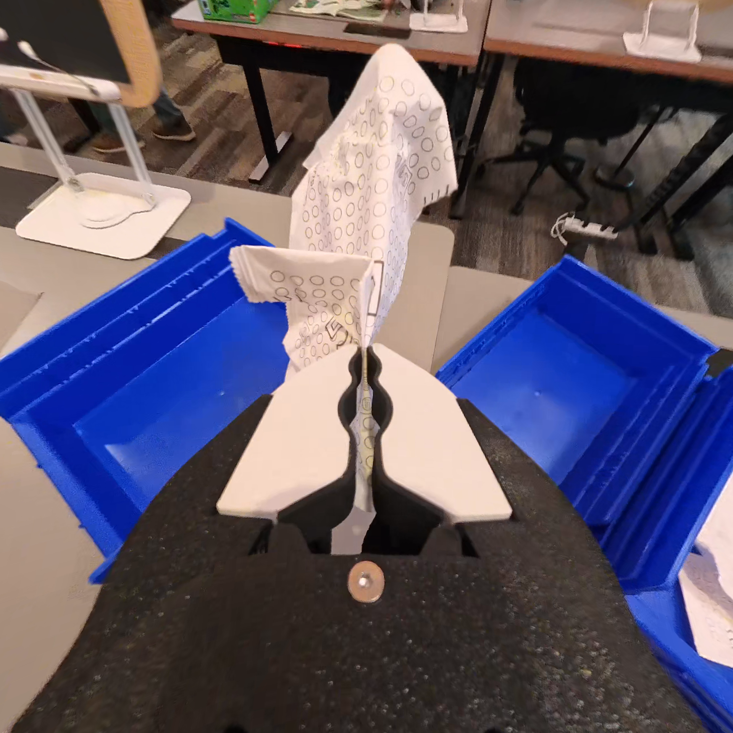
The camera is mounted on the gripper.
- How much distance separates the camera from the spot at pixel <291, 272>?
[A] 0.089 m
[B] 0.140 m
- [B]
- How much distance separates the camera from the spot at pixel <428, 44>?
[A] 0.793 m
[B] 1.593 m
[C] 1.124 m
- [C]
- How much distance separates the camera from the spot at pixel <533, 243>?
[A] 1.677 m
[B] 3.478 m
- [A]
